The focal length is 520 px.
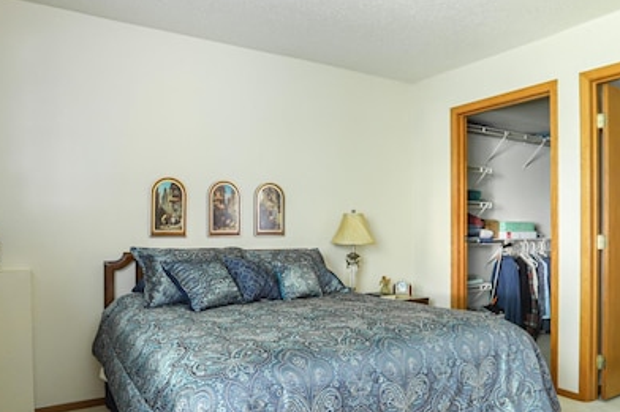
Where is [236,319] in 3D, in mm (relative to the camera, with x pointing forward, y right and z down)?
(2560, -357, 564)

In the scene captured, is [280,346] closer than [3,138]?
Yes

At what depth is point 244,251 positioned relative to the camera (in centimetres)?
367

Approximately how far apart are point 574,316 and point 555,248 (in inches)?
19.1

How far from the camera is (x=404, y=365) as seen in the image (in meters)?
1.93

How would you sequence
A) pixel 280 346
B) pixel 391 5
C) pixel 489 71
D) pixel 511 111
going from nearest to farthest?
pixel 280 346 → pixel 391 5 → pixel 489 71 → pixel 511 111

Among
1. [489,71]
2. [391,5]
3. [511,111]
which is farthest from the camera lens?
[511,111]

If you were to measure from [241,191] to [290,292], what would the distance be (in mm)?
1024

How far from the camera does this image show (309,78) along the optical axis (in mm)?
4353

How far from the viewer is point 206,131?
153 inches

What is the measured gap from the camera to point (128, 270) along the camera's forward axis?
355 centimetres

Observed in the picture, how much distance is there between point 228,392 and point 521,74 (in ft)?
10.7

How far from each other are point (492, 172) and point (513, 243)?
0.77 meters

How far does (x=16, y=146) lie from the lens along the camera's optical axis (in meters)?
3.34

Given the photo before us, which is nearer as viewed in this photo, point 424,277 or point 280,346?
point 280,346

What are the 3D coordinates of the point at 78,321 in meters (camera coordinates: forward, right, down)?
(3.43, -1.47, 0.75)

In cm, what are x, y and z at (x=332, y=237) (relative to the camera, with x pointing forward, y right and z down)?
(433, 20, 27)

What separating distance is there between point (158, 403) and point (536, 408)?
1.60 meters

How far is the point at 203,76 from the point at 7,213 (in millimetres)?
1561

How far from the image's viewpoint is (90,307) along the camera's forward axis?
11.4 feet

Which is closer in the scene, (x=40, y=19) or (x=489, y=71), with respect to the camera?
(x=40, y=19)

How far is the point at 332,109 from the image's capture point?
445cm

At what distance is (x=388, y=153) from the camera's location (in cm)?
472
